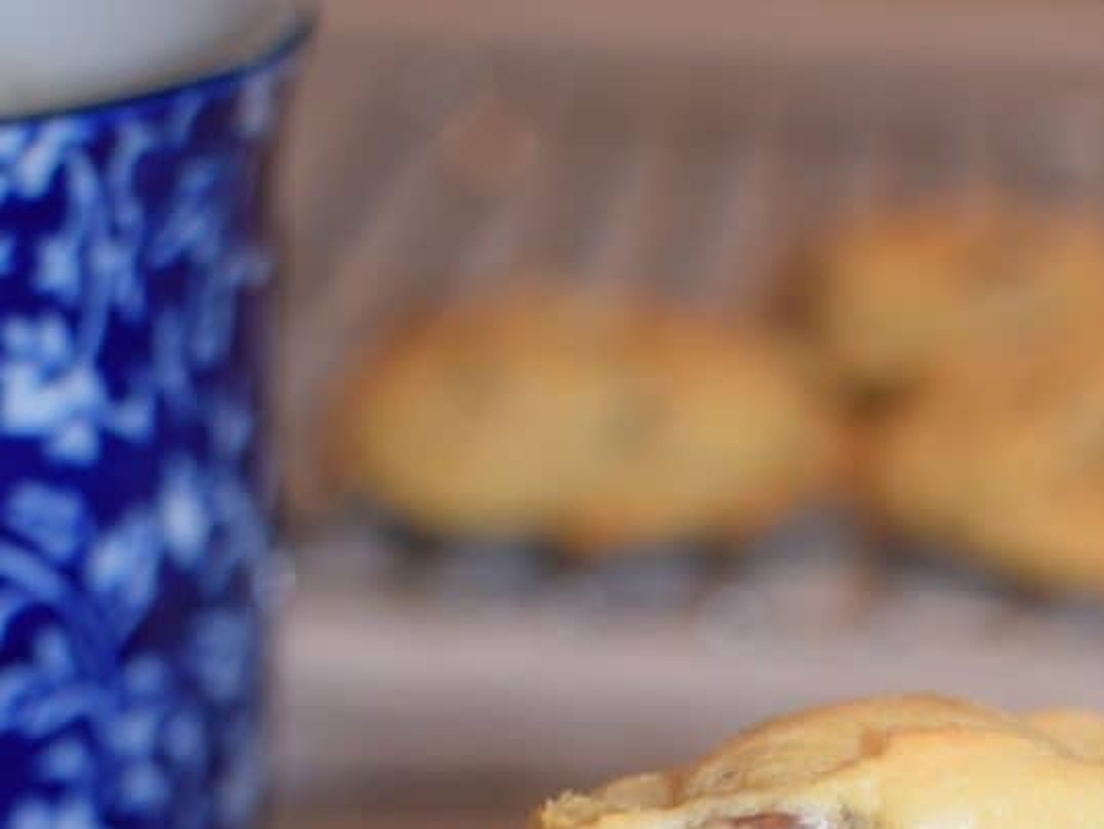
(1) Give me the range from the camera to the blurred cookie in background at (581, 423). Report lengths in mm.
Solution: 704
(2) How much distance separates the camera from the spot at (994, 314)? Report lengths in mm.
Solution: 765
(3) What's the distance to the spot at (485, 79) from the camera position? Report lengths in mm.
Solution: 885
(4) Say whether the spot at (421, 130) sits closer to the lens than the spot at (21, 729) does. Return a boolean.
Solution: False
